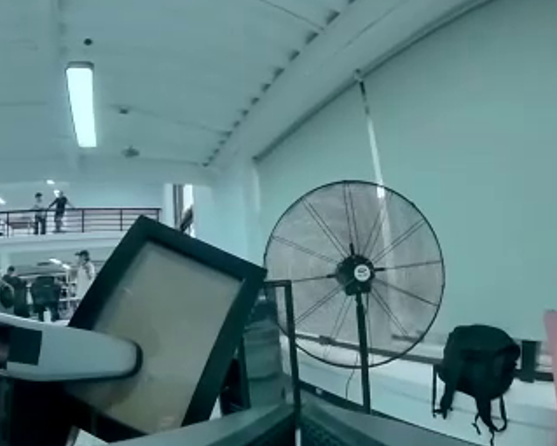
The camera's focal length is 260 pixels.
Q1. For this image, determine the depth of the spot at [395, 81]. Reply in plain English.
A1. It's 1.71 m away.

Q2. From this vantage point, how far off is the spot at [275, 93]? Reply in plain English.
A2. 2.51 m, roughly.

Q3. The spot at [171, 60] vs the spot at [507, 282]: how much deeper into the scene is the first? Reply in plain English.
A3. 1.07 m.

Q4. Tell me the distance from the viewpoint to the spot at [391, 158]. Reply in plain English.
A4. I'd say 1.73 m.

